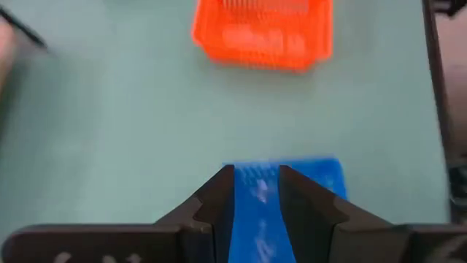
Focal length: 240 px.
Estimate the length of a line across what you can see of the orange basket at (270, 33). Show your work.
Physical size ≈ 14.8 cm
Opposite edges: (193, 35), (331, 35)
Size in pixels = 331 - 193 = 138 px
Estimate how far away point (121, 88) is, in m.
0.291
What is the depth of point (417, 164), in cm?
26.8
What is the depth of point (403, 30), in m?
0.312
